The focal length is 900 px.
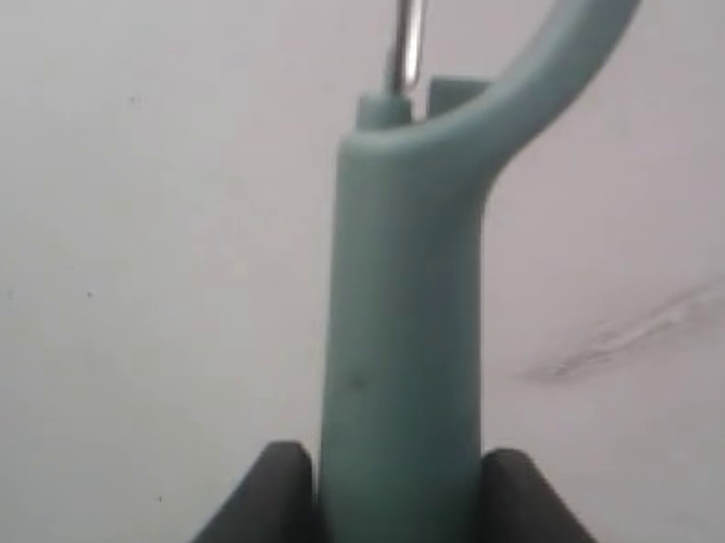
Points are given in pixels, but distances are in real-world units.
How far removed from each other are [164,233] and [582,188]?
4.78 inches

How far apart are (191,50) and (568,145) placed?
111 mm

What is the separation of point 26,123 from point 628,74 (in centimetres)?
17.4

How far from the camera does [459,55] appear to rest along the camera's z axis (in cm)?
25.4

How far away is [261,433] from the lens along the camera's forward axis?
0.875 feet

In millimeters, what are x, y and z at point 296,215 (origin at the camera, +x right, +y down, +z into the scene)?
(-19, -16, 262)

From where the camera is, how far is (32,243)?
0.274 meters

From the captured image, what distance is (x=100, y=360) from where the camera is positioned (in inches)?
10.73

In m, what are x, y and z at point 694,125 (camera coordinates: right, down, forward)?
(0.091, -0.040, 0.246)

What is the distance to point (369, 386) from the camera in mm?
103

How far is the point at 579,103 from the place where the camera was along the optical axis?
0.821 feet

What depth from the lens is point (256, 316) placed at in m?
0.265

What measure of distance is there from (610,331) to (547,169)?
4.9 cm

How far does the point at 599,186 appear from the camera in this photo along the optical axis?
0.821ft

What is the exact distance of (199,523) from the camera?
27.0 cm

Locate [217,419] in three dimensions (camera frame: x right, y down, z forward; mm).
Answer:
(-43, 44, 268)
